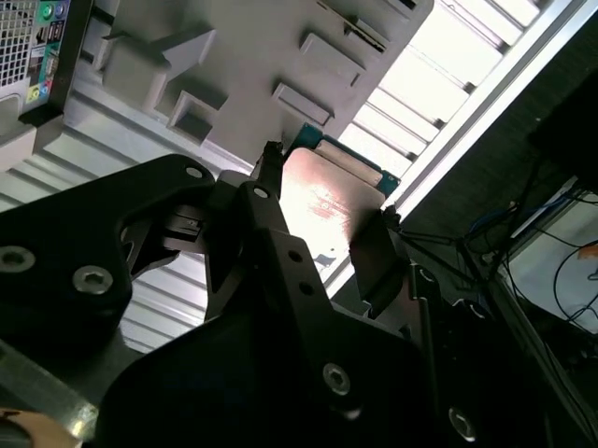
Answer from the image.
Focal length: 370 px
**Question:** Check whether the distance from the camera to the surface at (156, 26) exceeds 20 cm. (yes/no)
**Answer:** yes

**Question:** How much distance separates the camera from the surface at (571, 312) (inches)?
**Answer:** 56.8 in

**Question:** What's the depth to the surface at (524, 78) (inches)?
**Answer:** 12.9 in

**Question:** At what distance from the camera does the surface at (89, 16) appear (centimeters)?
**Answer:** 30.4 cm

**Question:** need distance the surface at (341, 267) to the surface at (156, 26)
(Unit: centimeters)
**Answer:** 31.5 cm

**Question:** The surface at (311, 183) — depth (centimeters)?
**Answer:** 14.1 cm

